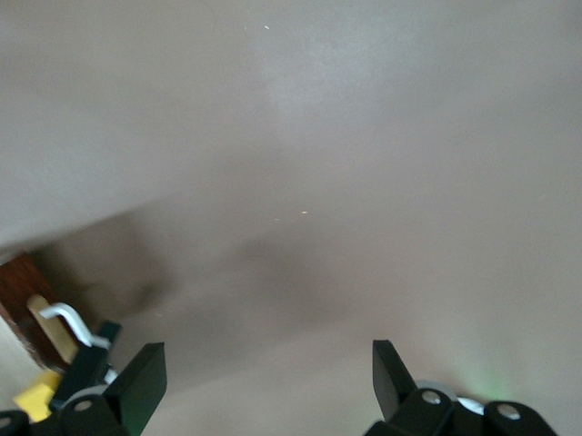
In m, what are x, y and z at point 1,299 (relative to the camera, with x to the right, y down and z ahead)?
(-0.339, 0.093, 0.406)

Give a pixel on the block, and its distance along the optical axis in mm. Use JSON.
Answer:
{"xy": [36, 395], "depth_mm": 443}

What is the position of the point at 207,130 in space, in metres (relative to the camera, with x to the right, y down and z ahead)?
(-0.130, -0.135, 0.534)

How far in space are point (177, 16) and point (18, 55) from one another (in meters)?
0.235

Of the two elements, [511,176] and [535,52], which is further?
[511,176]

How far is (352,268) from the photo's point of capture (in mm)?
606

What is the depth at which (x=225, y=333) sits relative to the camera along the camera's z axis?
64.1 centimetres

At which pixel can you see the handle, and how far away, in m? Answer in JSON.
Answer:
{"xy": [68, 318], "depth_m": 0.452}

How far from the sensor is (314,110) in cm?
52.8

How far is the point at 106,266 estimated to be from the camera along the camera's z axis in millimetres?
594

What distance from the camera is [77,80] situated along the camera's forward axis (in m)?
0.508

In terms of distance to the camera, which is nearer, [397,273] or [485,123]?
[485,123]

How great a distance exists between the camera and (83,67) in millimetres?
503

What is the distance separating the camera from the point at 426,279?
2.018 ft

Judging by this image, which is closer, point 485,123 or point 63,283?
point 485,123

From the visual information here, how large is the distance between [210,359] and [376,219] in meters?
0.400

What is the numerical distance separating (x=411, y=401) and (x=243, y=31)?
0.516 meters

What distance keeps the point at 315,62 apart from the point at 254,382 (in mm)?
578

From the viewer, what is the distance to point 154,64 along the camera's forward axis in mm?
505
